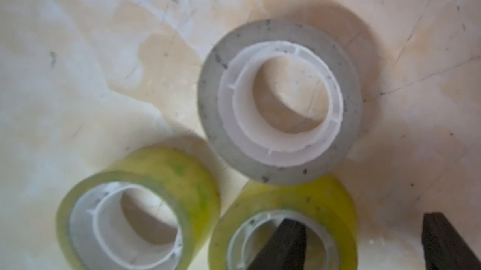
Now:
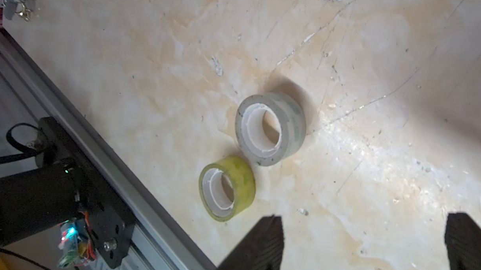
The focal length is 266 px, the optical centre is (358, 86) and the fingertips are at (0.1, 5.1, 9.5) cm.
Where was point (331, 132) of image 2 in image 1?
[419, 96]
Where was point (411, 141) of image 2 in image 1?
out of view
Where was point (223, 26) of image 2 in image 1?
out of view
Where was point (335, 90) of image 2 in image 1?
[443, 17]
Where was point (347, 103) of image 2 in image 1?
[463, 43]
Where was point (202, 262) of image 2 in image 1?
out of view
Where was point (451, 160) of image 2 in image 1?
out of view
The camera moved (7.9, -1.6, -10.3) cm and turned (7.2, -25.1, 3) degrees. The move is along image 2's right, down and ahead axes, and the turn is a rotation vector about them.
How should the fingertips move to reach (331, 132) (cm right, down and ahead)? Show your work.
In image 1: (419, 96)
Lens distortion: small
With the camera's turn undone = (419, 96) rotated by (-7.2, 25.1, -3) degrees = (570, 129)
Disparity in x = 570 - 331 = 239 px
Pixels from centre = 570 - 358 = 212 px
Depth = (focal length × move right - pixels from centre × move ahead) / disparity = (266 × 7.9 - 212 × (-10.3)) / 239 = (2101.4 - (-2183.6)) / 239 = 4285 / 239 = 17.9 cm
Right of the camera ≈ -1.8 cm
Down from the camera ≈ 2.9 cm
From the fingertips = (right, down, depth) - fingertips = (-1.8, 2.9, 17.9) - (0.1, 5.1, 9.5) = (-1.9, -2.2, 8.4) cm
Is that point where the fingertips would close? no
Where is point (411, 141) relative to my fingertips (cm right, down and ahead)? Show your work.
In image 1: out of view, so can't triangulate
Depth ≈ 15.7 cm
Right of the camera ≈ 3.2 cm
Down from the camera ≈ 3.0 cm
From the fingertips = (right, down, depth) - fingertips = (3.2, 3.0, 15.7) - (0.1, 5.1, 9.5) = (3.1, -2.1, 6.2) cm
Is that point where the fingertips would close? no
